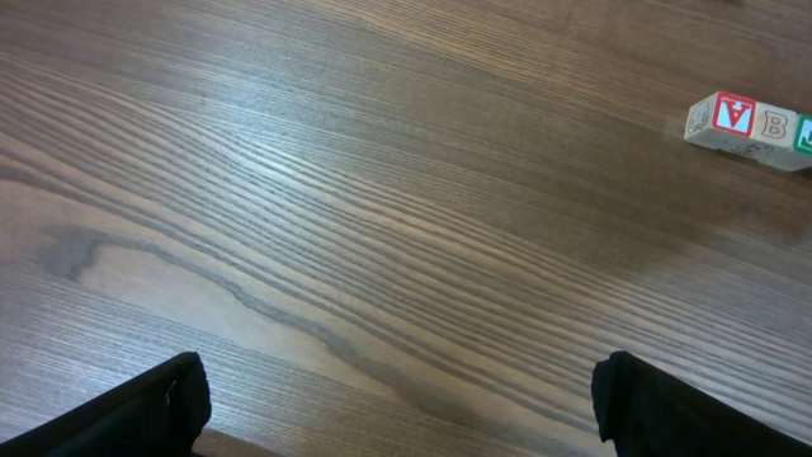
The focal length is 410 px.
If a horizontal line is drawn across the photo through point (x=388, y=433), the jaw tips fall above it.
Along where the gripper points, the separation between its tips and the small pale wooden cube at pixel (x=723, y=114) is 24 cm.
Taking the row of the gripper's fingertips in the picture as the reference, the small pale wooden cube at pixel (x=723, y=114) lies above it.
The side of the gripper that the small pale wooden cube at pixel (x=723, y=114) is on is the right.
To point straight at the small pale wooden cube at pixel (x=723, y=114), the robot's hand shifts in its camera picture up.
